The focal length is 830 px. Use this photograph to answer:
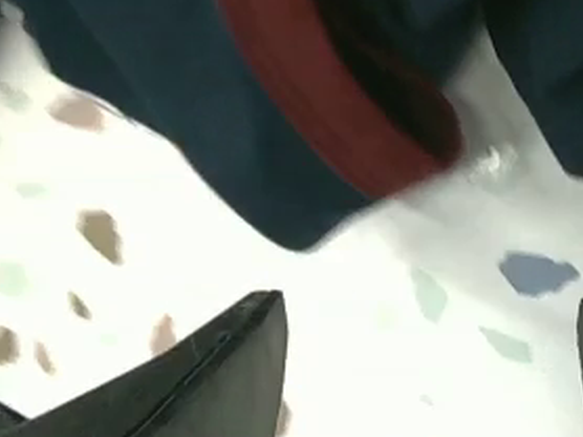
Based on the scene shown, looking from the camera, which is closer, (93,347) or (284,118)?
(284,118)

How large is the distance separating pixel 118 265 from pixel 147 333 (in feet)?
0.08

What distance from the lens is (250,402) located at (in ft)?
0.41

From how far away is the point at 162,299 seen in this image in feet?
0.88

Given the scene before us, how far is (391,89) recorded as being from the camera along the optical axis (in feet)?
0.54

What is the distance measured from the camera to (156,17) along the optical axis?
0.596 ft

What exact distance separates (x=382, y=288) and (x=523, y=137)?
0.191 feet

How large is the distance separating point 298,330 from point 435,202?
0.06m

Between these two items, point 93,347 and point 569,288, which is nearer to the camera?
point 569,288

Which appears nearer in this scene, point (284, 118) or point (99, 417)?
point (99, 417)

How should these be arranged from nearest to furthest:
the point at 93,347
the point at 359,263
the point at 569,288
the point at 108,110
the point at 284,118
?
1. the point at 284,118
2. the point at 569,288
3. the point at 359,263
4. the point at 108,110
5. the point at 93,347

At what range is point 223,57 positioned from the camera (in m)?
0.17

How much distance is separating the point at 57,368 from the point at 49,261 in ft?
0.13

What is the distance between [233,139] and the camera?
7.11 inches

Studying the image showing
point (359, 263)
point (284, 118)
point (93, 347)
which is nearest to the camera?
point (284, 118)

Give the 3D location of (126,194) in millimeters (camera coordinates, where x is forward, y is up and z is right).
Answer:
(267, 7, -49)

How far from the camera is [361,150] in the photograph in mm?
166

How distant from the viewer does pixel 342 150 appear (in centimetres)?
16.7

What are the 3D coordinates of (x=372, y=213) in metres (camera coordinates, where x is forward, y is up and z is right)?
(0.222, 0.001, 0.022)

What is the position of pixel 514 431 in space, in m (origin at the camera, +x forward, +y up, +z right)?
(0.214, -0.057, 0.059)

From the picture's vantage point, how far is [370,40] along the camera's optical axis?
0.16 meters

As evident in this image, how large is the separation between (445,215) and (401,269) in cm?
2.0

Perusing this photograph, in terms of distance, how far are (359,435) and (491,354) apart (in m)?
0.05
